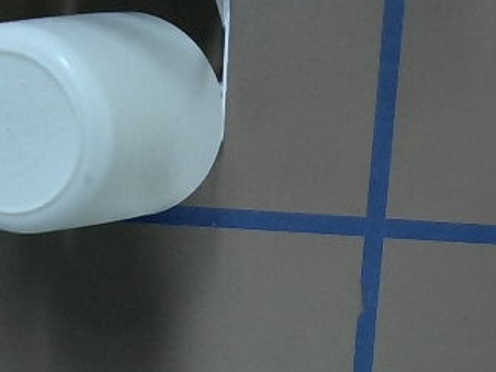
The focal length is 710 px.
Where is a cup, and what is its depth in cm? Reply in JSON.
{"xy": [80, 120], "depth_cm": 18.9}
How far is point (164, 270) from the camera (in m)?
0.358
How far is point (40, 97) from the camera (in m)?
0.191
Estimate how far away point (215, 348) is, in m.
0.363
